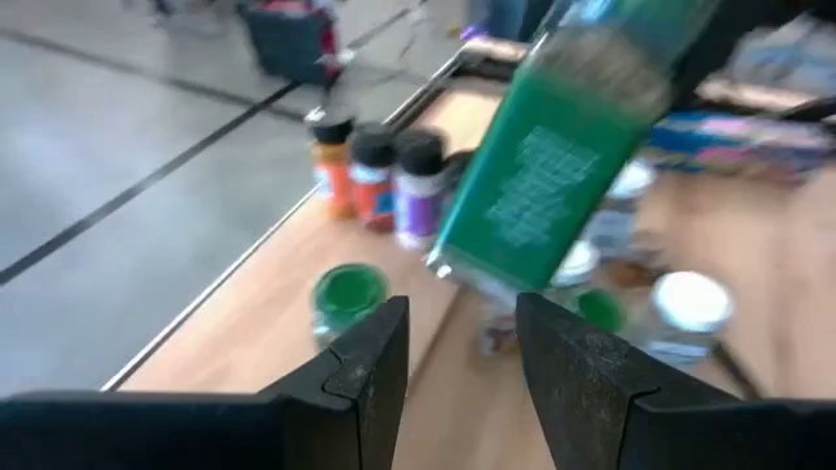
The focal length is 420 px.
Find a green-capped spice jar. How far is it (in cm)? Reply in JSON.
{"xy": [349, 291], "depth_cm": 24.7}
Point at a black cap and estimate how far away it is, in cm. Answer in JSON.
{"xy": [419, 142], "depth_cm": 34.4}
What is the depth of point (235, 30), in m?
3.157
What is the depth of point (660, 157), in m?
0.563
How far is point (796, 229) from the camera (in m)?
0.492
